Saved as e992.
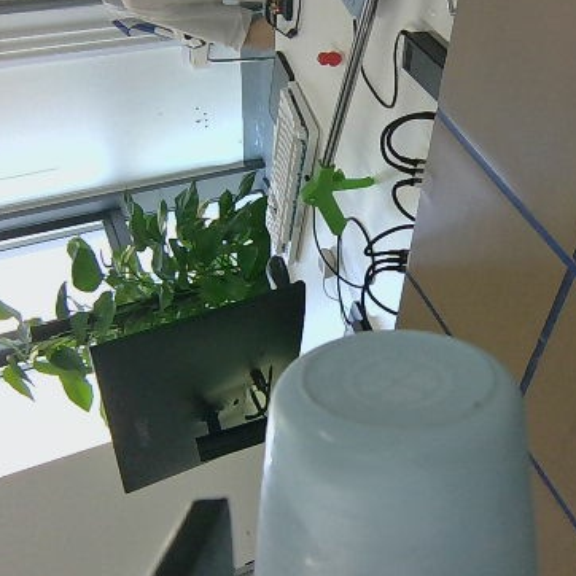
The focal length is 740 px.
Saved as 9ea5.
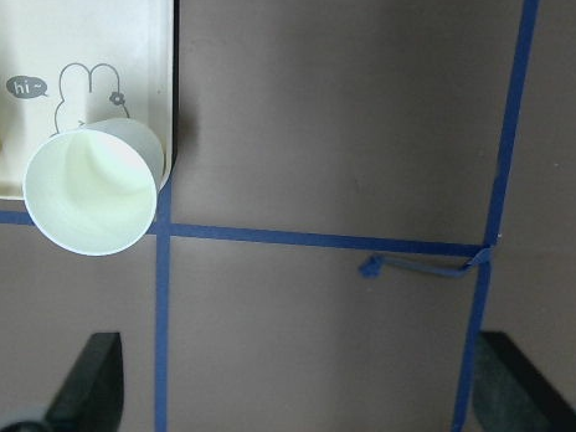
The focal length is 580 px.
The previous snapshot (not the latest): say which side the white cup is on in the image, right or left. Right.
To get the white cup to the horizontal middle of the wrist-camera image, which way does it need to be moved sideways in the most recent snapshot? Right.
